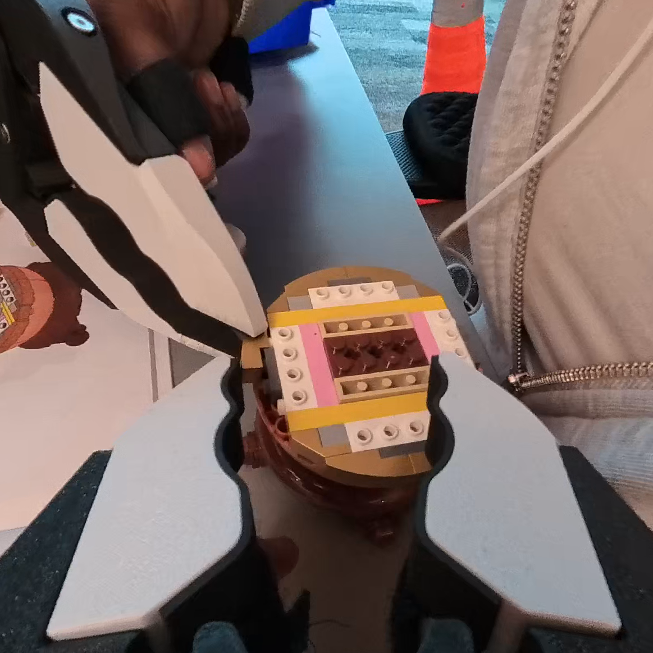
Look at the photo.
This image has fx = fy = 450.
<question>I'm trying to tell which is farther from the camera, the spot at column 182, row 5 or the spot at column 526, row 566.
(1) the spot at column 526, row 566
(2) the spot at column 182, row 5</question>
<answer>2</answer>
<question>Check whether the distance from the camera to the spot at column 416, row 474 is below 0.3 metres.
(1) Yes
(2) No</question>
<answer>1</answer>
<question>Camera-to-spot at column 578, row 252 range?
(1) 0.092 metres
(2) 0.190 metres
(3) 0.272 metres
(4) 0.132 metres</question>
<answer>2</answer>
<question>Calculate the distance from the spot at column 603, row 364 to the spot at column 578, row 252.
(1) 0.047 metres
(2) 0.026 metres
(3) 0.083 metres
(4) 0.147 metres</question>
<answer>1</answer>
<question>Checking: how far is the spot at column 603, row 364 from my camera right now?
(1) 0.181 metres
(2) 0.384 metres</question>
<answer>1</answer>
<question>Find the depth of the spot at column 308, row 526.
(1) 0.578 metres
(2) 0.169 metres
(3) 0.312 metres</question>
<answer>2</answer>
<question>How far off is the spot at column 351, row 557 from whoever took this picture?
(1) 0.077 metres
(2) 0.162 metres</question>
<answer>2</answer>
